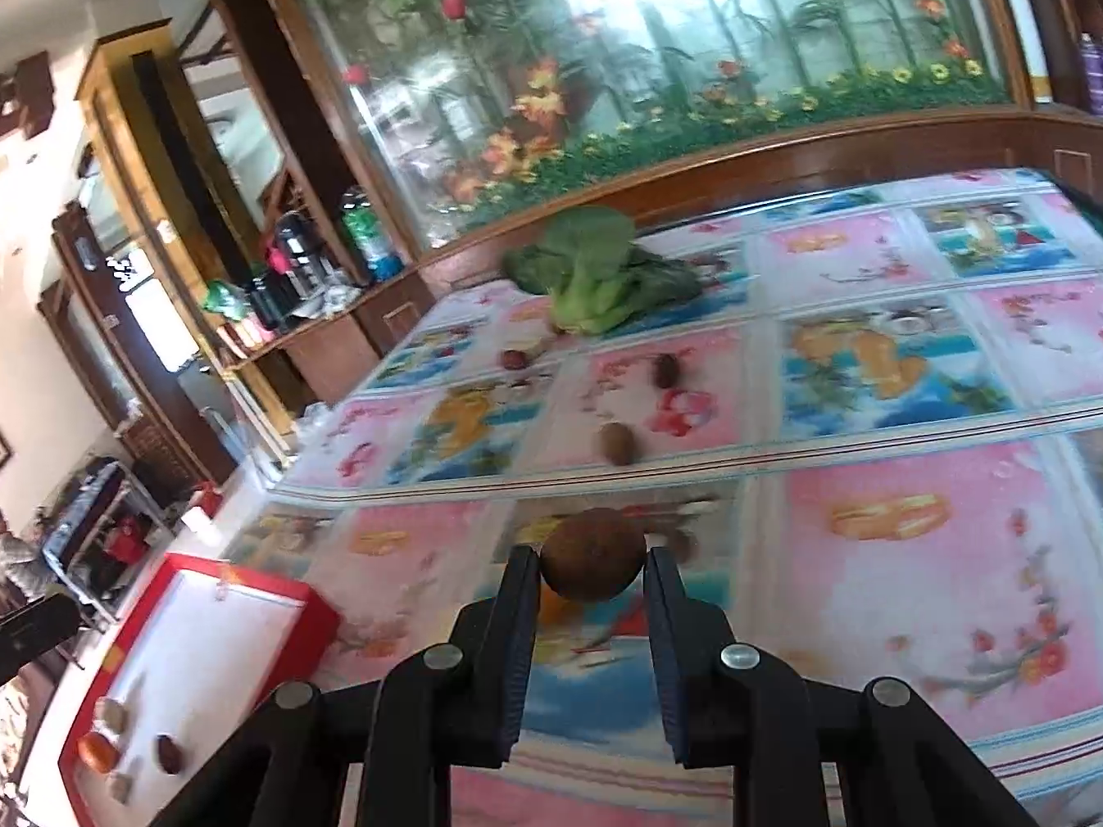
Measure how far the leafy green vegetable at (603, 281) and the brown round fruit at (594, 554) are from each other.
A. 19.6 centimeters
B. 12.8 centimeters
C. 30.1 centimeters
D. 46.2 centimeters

C.

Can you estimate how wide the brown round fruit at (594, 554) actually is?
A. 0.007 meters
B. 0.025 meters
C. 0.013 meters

B.

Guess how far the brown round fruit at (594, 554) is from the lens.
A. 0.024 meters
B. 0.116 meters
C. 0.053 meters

B.

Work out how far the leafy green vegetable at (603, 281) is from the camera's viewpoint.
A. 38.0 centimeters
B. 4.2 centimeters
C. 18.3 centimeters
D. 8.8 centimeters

A.

